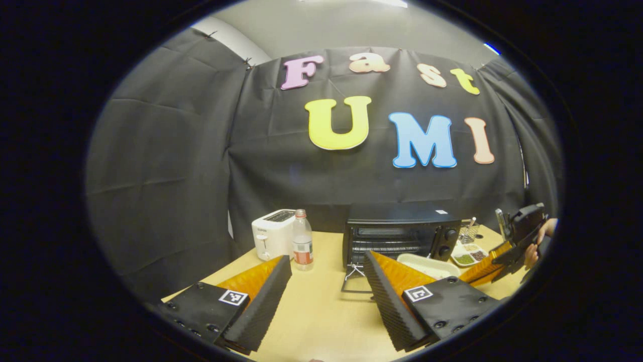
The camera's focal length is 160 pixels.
Query: i need the depth for the spot at 286,92
Result: I'd say 0.868 meters.
Query: The electric oven at 399,234 — depth?
Result: Close to 0.587 meters.
Query: which one closer to camera, the spot at 296,267 or the spot at 410,198?
Result: That would be the spot at 296,267.
Query: what is distance between the spot at 222,83 and the spot at 437,216
Result: approx 1.415 meters
Query: What depth does the camera see the spot at 222,83 at?
Result: The camera is 0.734 meters from the spot at 222,83.
Query: distance from camera to the spot at 195,158?
Result: Depth: 0.643 meters.
Query: what is distance of the spot at 371,97 to the camera
Result: Somewhere near 0.751 meters.
Query: How far would I have to move to get from the spot at 410,198 to the electric oven at 399,234 in a straight line?
Result: They're about 0.238 meters apart.
